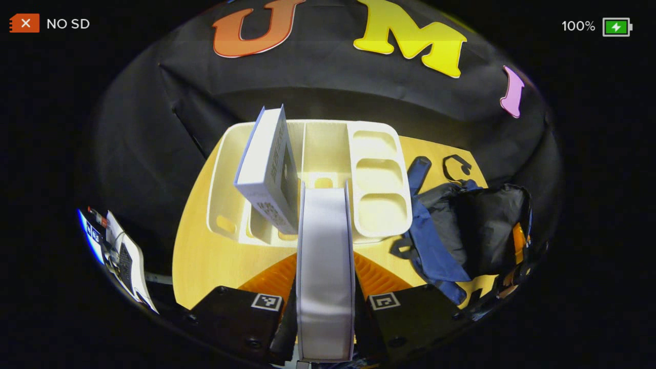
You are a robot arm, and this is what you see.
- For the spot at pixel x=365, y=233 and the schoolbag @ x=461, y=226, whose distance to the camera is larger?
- the schoolbag @ x=461, y=226
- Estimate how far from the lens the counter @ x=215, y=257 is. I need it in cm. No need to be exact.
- approx. 30 cm
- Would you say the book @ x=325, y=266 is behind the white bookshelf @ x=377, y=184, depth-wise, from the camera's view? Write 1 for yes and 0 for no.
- 0
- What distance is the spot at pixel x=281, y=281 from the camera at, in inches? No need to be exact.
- approx. 4 in
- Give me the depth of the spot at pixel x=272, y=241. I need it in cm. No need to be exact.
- approx. 33 cm
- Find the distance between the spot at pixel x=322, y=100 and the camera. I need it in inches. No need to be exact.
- approx. 18 in
